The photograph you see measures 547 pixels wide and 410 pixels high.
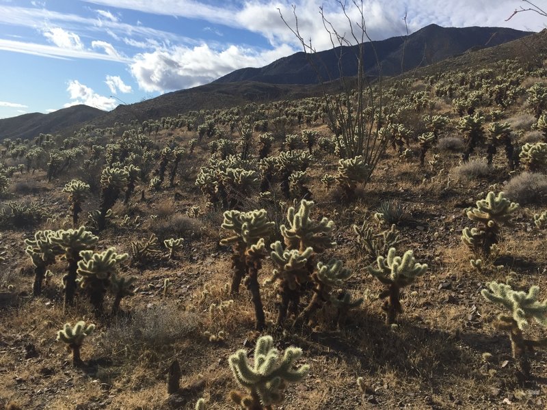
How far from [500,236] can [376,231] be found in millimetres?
2286

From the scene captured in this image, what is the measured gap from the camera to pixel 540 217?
6645 millimetres

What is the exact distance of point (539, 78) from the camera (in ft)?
68.8

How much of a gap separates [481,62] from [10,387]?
42956 millimetres

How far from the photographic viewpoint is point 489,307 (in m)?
4.88

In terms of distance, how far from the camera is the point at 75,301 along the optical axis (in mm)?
6352

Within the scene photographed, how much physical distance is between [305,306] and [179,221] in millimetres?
5881

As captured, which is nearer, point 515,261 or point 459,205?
point 515,261

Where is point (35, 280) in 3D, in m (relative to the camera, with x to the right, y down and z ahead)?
(-4.84, 1.53, 7.17)

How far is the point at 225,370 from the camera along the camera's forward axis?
4.32 meters

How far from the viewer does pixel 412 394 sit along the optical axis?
143 inches

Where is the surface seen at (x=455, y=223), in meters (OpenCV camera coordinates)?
(3.92, 0.40, 7.60)

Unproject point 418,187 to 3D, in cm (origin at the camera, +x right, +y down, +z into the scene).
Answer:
(398, -48, 973)

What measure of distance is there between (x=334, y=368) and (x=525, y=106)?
1737 cm

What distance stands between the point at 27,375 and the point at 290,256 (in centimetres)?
372

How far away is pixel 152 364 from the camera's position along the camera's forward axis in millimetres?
4566

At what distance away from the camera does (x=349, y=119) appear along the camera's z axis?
11.0 m

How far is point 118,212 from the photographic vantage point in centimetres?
1280

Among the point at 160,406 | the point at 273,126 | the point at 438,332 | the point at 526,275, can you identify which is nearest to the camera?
the point at 160,406

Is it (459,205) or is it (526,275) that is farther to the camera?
(459,205)

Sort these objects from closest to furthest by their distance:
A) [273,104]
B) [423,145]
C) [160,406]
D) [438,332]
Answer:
[160,406], [438,332], [423,145], [273,104]

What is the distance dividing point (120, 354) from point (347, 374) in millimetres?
3051

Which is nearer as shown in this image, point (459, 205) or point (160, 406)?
point (160, 406)
